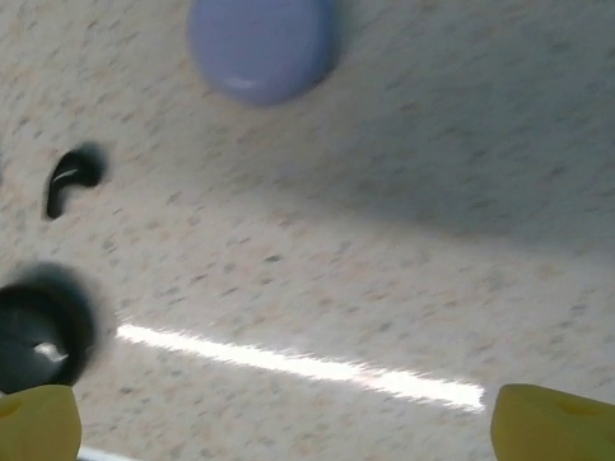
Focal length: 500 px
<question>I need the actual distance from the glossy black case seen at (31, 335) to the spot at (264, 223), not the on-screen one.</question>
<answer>~10.1 centimetres</answer>
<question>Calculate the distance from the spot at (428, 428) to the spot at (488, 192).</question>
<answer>~8.9 centimetres</answer>
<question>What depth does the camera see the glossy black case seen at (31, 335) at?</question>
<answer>~18.7 centimetres</answer>
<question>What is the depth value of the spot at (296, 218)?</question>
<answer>~18.4 centimetres</answer>
